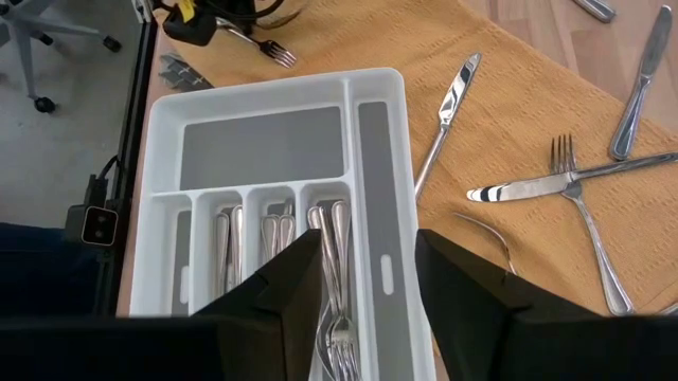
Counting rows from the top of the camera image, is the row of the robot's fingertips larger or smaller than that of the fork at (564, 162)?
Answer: larger
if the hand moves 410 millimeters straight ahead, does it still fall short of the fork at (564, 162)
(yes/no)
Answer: no
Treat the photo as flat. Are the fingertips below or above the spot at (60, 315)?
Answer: above
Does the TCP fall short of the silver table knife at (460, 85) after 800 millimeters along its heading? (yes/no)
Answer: no
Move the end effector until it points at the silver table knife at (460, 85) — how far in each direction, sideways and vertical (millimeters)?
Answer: right by 137, up by 29
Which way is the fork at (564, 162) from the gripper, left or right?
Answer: right
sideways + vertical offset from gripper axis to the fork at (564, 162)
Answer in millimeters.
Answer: right by 238, down by 48
